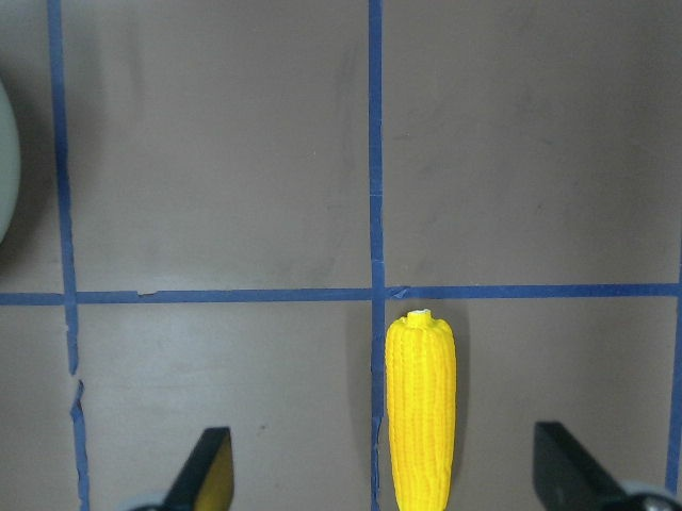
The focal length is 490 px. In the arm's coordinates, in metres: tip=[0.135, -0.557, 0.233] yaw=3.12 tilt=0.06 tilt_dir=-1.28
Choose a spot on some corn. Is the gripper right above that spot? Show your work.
Corn: pixel (420, 341)
Going straight down, the gripper lands at: (366, 317)
Offset right in the picture ≈ 0.036 m
Offset up in the picture ≈ -0.010 m
Picture right, in the arm's axes = (cos(yaw), sin(yaw)) = (cos(3.12), sin(3.12)) = (-1.000, 0.022)
Picture up, in the arm's axes = (-sin(yaw), cos(yaw)) = (-0.022, -1.000)
Move = offset right × picture right + offset up × picture up = 0.036 × (-1.000, 0.022) + (-0.010) × (-0.022, -1.000) = (-0.036, 0.011) m
New position = tip + move = (0.135, -0.557) + (-0.036, 0.011) = (0.099, -0.546) m
Length of the move = √((-0.036)² + 0.011²) = 0.038 m
Lined up (within 0.02 m)? 0.038 ≥ 0.02, so no
